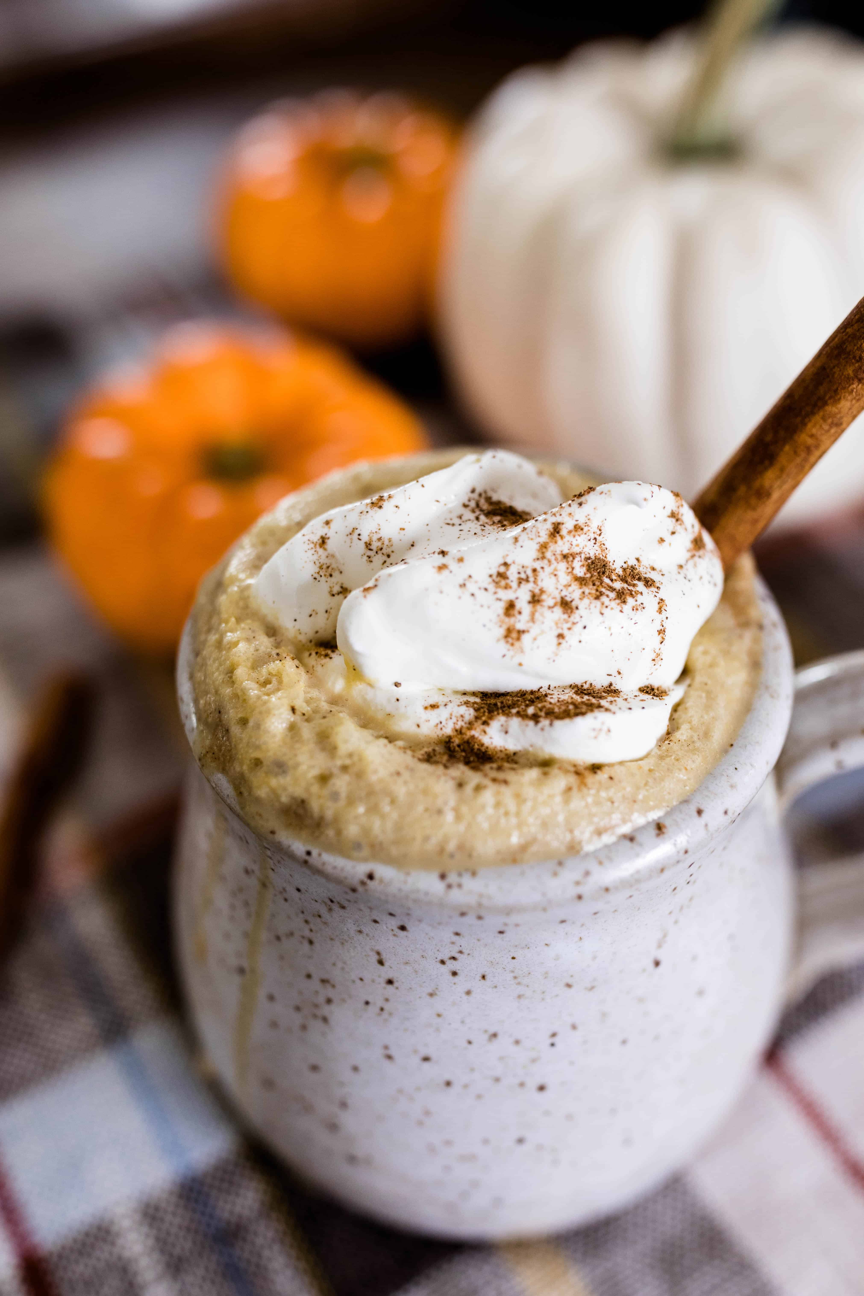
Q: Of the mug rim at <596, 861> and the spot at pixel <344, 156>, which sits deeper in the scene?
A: spot at pixel <344, 156>
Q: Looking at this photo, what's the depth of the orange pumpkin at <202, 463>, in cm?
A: 40.2
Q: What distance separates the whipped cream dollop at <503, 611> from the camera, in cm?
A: 24.1
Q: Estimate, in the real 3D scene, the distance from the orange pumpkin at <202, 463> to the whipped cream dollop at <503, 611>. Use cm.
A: 17.6
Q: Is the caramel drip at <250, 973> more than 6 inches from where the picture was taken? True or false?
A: True.
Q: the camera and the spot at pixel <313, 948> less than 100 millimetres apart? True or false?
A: False.
